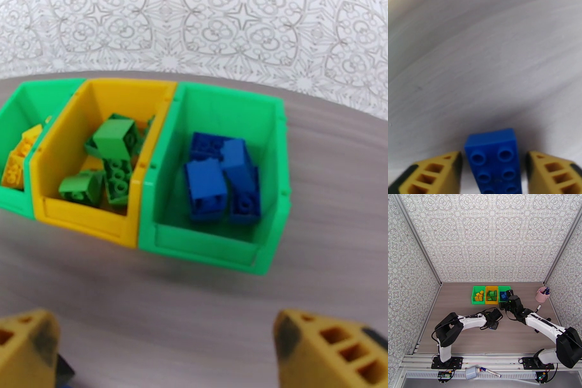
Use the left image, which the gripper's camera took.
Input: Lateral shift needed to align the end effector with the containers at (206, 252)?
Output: Right by 1.2 in.
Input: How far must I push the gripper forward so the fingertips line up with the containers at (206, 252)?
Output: 4.9 in.
